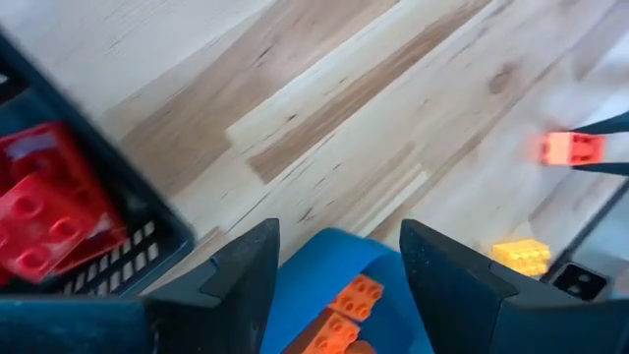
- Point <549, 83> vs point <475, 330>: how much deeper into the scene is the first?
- about 0.244 metres
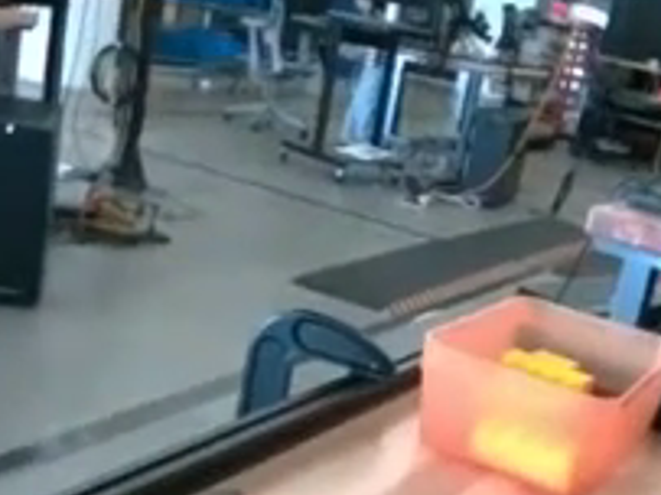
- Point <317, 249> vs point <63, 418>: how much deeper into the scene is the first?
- about 2.078 metres
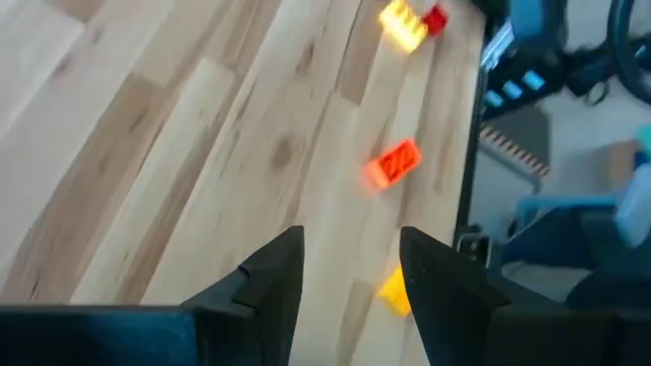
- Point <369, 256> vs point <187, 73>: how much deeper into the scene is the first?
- about 0.056 metres
